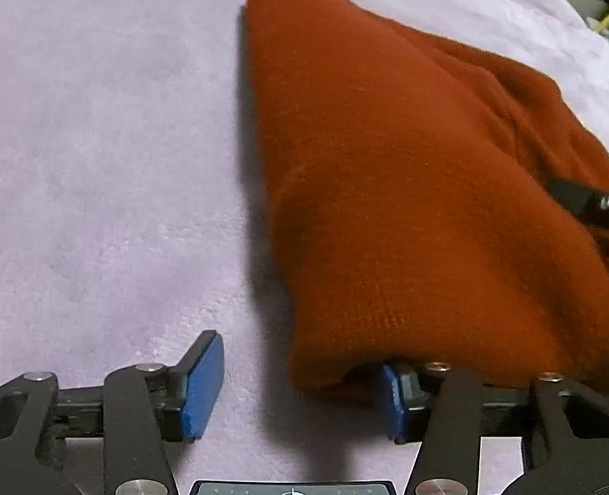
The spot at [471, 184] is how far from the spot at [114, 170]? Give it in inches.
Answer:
That's roughly 5.3in.
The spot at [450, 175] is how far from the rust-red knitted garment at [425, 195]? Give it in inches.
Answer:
That's roughly 0.4in.
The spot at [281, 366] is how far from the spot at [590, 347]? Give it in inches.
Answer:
That's roughly 4.3in.
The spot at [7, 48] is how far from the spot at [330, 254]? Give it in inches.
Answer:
That's roughly 7.6in.
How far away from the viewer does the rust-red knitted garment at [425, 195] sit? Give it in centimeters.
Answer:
The depth is 14.4cm.
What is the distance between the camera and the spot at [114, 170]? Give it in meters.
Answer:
The camera is 0.191m from the spot at [114, 170].
